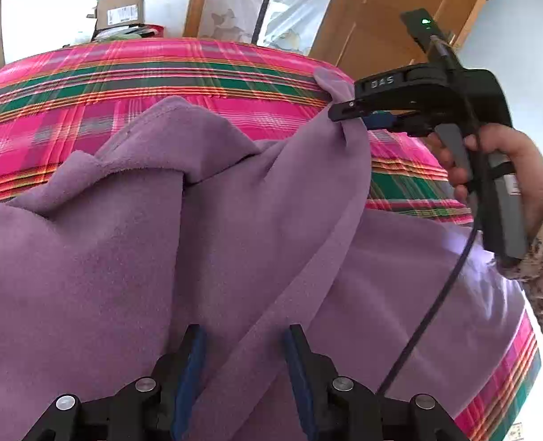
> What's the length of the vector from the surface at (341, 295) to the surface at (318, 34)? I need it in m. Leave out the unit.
1.925
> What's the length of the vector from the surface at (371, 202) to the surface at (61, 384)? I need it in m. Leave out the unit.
0.264
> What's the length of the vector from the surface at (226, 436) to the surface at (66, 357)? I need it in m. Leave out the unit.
0.079
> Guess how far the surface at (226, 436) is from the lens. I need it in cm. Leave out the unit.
9.0
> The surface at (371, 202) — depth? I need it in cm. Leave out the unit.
24.6
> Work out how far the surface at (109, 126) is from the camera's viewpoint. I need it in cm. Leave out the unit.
21.2
